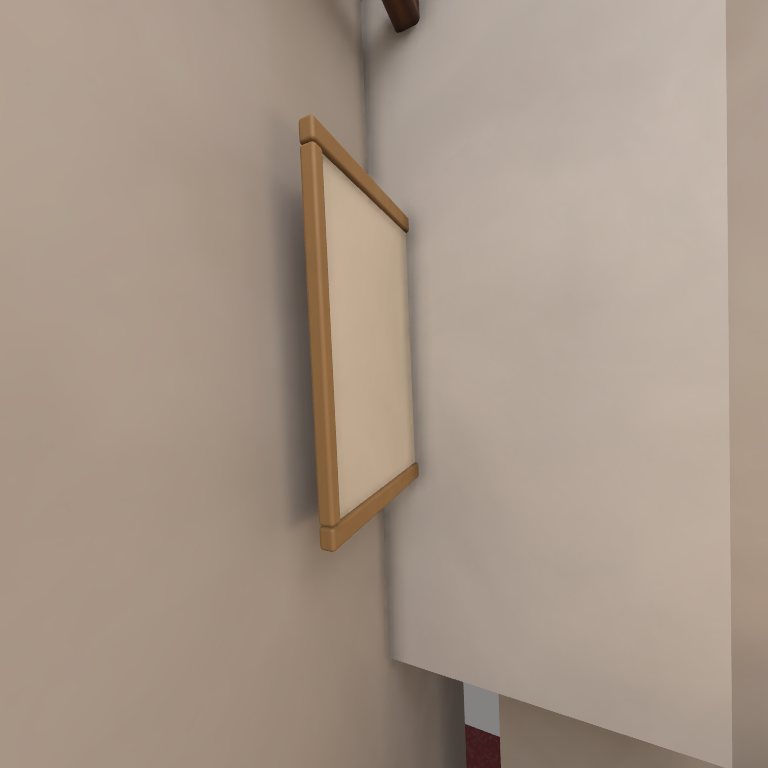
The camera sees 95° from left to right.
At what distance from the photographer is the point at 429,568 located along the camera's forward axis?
69.5 centimetres

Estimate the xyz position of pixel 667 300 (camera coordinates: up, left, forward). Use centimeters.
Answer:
(12.4, -42.0, 51.8)

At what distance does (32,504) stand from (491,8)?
909 mm

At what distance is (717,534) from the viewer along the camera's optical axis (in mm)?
508

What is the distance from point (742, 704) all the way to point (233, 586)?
908mm

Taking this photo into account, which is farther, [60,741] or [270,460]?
[270,460]

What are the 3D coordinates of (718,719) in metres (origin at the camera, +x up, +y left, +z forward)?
(-0.497, -0.496, 0.518)

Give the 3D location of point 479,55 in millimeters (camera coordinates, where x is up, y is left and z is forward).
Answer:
(572, -166, 609)

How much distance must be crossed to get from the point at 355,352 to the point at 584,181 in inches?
17.98

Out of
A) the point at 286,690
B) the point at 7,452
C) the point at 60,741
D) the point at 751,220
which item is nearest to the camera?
the point at 7,452

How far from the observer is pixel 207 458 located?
0.355 metres

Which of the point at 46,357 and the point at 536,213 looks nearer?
the point at 46,357

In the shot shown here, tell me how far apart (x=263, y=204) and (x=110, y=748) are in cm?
53.5

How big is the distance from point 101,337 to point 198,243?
0.445 feet

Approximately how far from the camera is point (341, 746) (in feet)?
1.854

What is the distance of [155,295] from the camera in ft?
1.020

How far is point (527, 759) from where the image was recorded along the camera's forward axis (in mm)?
782

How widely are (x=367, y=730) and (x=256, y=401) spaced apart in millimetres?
671

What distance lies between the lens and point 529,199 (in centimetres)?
58.8

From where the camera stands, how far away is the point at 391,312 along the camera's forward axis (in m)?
0.606

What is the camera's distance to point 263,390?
1.403 feet

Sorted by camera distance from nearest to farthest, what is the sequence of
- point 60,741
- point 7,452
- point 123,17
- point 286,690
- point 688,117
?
point 7,452 → point 60,741 → point 123,17 → point 286,690 → point 688,117
